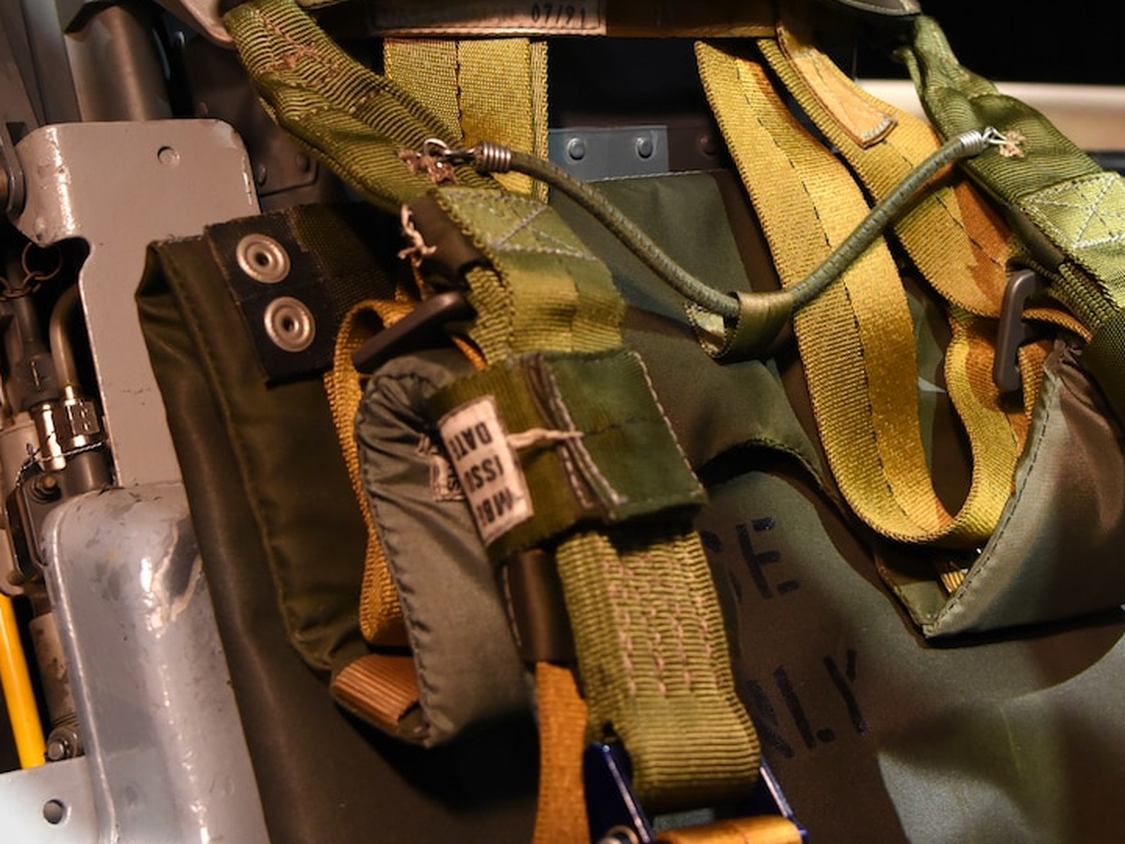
Say the depth of the green lanyard cord near (702, 299).
[A] 78 cm [B] 36 cm
-> A
Say the depth of the surface at (819, 413).
[A] 215 cm [B] 83 cm [C] 51 cm [D] 134 cm
-> B
Say the depth of the surface at (902, 605).
[A] 338 cm [B] 82 cm [C] 166 cm
-> B
